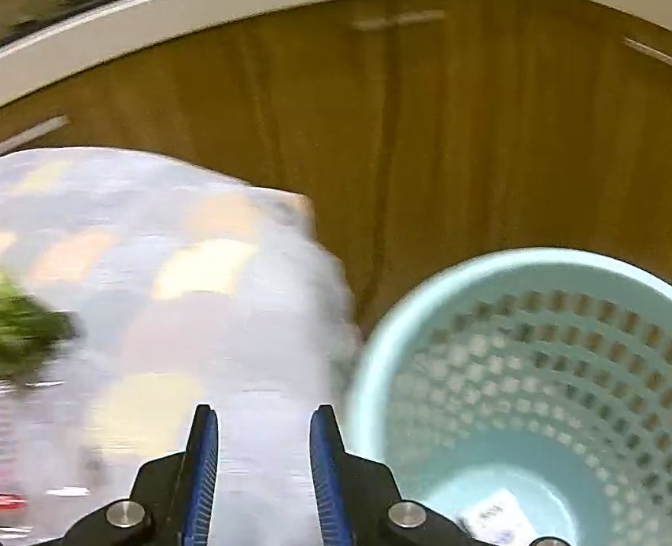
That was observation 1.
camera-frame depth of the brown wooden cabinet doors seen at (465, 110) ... 72.8 cm
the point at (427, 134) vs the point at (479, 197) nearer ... the point at (427, 134)
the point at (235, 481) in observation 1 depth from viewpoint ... 16.8 cm
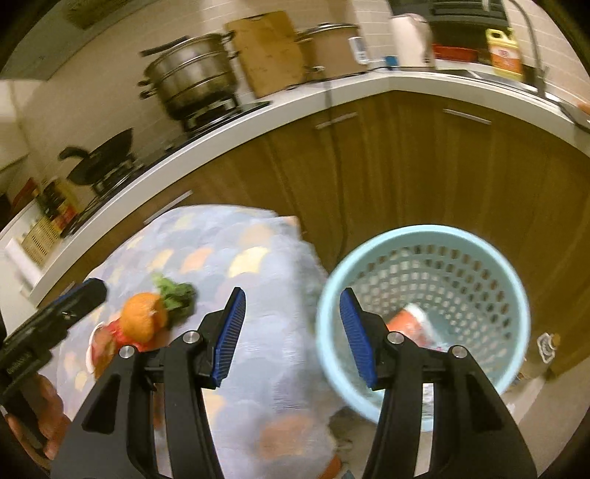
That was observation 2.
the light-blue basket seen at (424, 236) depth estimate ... 29.5 cm
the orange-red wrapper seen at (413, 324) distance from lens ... 35.1 cm
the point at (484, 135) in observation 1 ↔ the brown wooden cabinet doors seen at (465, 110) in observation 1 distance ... 7.3 cm
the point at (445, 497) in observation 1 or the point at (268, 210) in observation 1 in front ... the point at (268, 210) in observation 1
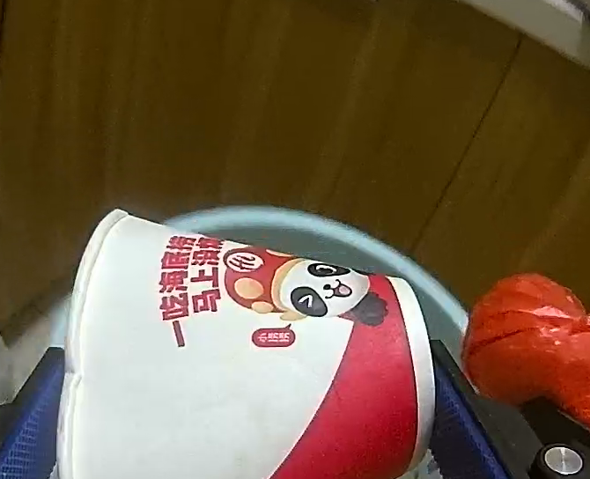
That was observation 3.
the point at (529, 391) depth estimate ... 14.6 cm
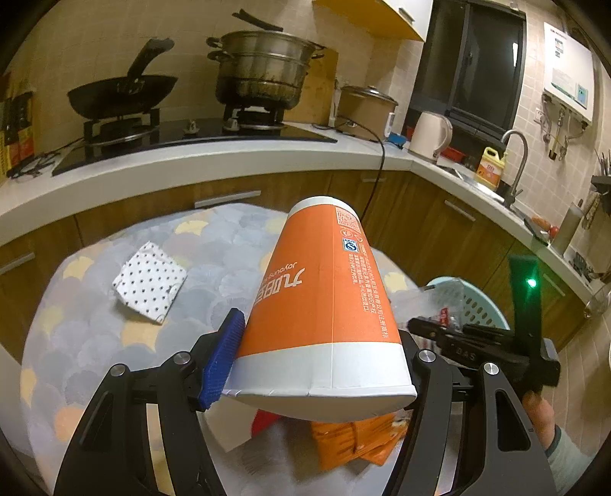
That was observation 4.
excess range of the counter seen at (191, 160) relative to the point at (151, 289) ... 12.3 cm
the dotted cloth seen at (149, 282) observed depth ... 21.2 cm
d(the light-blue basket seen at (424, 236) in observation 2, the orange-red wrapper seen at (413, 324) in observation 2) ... 17.1 cm
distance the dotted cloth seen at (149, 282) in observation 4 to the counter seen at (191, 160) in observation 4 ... 22.2 cm
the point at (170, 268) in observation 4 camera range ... 24.3 cm
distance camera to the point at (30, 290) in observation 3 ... 86.5 cm
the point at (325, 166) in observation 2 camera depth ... 63.0 cm
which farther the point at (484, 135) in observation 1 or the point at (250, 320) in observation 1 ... the point at (484, 135) in observation 1
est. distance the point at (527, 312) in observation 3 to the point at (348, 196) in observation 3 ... 63.6 cm
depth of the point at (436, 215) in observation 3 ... 74.0 cm
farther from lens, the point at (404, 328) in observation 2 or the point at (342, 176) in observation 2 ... the point at (342, 176) in observation 2
